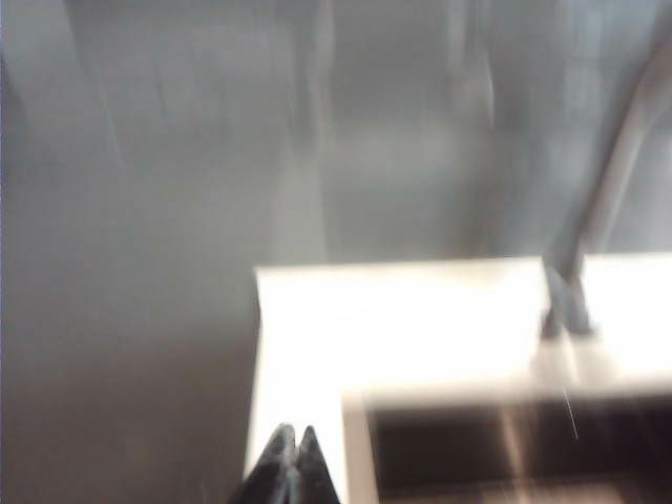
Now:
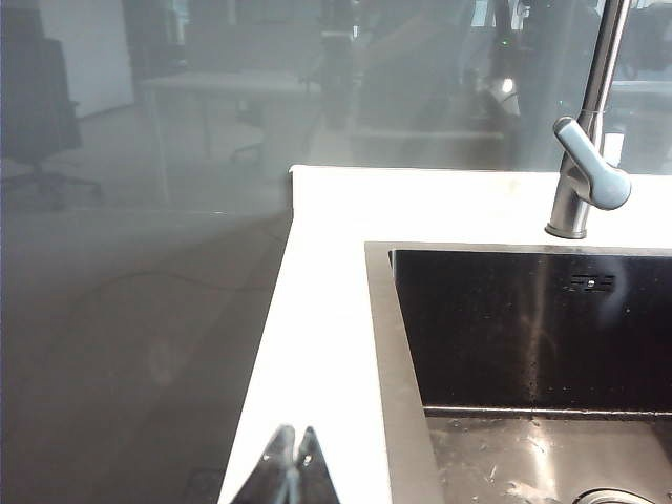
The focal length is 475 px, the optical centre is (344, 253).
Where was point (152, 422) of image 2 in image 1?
out of view
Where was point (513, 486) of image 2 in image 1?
out of view
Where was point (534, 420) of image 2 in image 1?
out of view
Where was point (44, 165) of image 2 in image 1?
out of view
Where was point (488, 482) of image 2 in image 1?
out of view
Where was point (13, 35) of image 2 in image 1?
out of view
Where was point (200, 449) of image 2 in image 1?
out of view
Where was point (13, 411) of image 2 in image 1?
out of view
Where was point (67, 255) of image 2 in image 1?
[19, 410]
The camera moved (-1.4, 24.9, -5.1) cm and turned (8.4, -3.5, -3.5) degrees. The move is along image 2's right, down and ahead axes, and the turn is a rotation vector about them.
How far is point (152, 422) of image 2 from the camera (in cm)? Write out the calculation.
Same point in image 1: out of view, so can't triangulate
Depth: about 72.8 cm
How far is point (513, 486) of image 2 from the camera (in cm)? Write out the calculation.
Same point in image 1: out of view, so can't triangulate
Depth: about 47.6 cm
